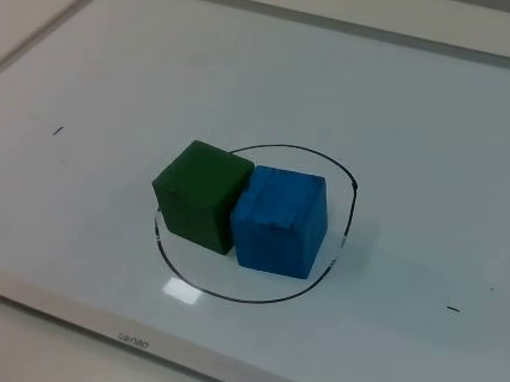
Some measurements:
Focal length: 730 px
> Would you say the green cube near <199, 194> is wider than 120 millimeters? Return a boolean.
False
> How far is the blue cube near <282, 222> from where the picture was taken (millimeters)?
Approximately 450 millimeters
